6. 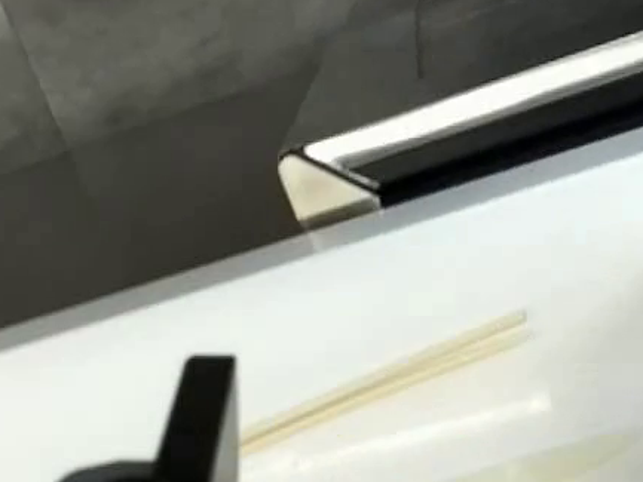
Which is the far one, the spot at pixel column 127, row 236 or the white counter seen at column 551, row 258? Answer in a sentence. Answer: The spot at pixel column 127, row 236 is the farther one.
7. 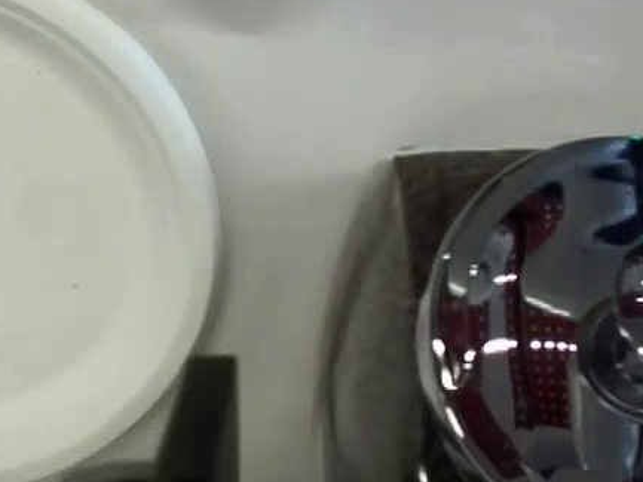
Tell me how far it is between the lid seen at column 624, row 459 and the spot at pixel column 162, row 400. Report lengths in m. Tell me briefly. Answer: approx 0.229 m
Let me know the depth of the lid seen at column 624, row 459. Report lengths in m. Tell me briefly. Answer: Close to 0.282 m.
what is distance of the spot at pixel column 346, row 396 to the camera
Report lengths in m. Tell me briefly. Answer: Roughly 0.363 m from the viewpoint.
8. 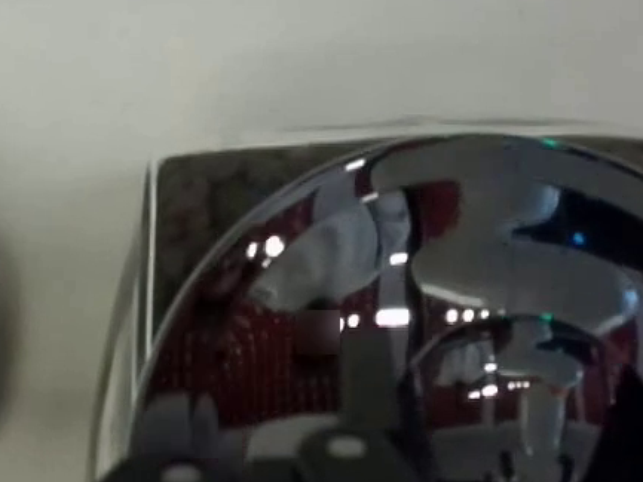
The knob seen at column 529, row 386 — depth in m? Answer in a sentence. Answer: It's roughly 0.187 m from the lens.
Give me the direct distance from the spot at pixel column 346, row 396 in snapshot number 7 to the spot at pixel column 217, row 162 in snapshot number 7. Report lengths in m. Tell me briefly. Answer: Just about 0.114 m.
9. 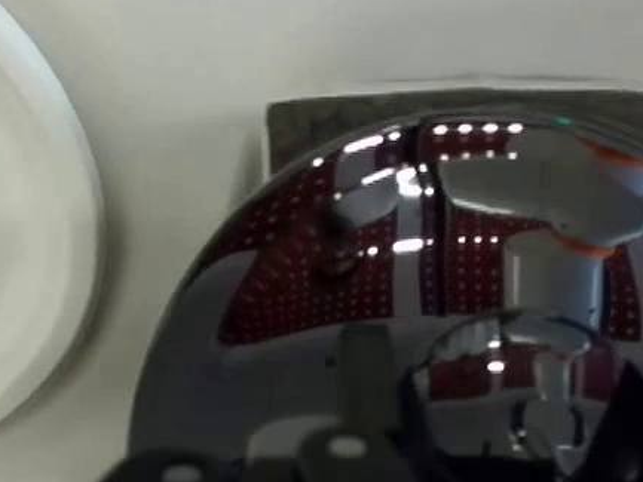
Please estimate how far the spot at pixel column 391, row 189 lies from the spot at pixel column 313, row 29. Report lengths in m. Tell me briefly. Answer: Looks like 0.186 m.
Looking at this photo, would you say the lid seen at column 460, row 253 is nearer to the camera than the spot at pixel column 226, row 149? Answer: Yes
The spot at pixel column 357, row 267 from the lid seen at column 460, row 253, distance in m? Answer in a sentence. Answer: It's about 0.019 m.
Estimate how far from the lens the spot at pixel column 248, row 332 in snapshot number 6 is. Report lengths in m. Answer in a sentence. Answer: I'd say 0.534 m.
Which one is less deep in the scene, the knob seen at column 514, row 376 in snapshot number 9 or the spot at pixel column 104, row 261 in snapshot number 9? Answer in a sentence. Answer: The closer one is the knob seen at column 514, row 376 in snapshot number 9.
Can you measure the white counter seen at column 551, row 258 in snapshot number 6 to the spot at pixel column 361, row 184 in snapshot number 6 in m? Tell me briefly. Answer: Approximately 0.102 m.
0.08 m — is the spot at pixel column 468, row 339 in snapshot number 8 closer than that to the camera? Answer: No
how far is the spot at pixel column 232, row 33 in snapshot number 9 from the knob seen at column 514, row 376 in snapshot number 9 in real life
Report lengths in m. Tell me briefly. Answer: About 0.216 m apart.
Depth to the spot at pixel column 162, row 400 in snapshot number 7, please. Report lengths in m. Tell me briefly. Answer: Close to 0.457 m.
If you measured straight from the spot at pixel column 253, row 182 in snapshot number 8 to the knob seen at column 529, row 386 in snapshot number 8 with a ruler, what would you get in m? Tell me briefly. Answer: About 0.084 m apart.
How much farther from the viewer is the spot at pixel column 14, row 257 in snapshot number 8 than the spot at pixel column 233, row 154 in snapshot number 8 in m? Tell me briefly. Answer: Around 0.083 m deeper.
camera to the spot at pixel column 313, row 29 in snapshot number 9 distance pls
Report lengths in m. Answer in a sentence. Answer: I'd estimate 0.371 m.
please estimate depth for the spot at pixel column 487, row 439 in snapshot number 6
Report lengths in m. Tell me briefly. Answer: 0.540 m or so.
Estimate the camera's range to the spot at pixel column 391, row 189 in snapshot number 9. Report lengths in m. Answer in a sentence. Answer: The camera is 0.196 m from the spot at pixel column 391, row 189 in snapshot number 9.
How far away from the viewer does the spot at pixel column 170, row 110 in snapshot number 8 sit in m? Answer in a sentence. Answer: Its depth is about 0.316 m.
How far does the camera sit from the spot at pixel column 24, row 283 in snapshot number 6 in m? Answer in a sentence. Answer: I'd say 0.701 m.
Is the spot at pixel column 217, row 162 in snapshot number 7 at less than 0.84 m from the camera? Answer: Yes
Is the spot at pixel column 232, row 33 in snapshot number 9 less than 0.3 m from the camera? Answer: No
